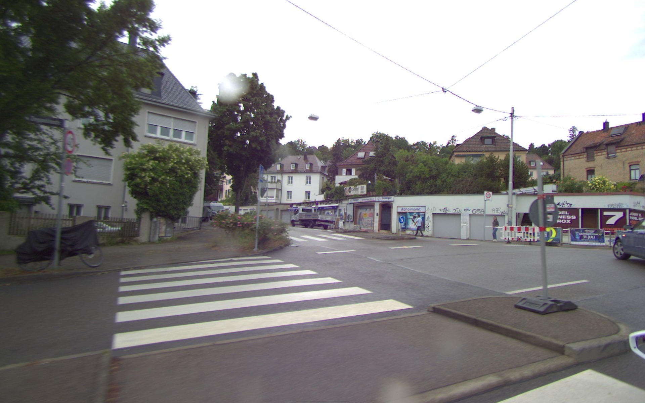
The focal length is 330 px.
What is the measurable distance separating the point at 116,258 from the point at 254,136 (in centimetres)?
1928

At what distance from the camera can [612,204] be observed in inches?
891

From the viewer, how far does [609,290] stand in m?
6.07

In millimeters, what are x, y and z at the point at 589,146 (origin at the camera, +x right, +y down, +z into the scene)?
(36124, -7508, 45205)

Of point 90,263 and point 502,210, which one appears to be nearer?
point 90,263

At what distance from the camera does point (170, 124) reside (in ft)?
71.2

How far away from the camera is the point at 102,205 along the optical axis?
2032cm

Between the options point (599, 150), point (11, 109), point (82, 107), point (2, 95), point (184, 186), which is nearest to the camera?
point (11, 109)

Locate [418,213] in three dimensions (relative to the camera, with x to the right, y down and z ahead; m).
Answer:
(7.88, 0.75, 27.95)

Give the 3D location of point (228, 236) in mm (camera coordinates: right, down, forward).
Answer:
(-3925, 1301, 13522)

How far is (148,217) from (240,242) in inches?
238

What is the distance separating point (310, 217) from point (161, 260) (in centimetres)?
2489

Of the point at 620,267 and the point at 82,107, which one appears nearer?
the point at 620,267

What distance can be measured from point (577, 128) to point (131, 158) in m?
60.3

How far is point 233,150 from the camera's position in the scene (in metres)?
28.0

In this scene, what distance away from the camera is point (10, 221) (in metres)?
11.8

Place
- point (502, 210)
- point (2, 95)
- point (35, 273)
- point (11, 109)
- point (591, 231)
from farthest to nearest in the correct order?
point (502, 210)
point (591, 231)
point (2, 95)
point (11, 109)
point (35, 273)

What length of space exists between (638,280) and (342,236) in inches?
471

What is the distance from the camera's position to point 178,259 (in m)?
9.28

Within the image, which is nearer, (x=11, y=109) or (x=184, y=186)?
(x=11, y=109)

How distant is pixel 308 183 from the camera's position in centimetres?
6690

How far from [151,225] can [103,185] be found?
707 cm

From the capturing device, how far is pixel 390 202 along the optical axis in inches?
1229
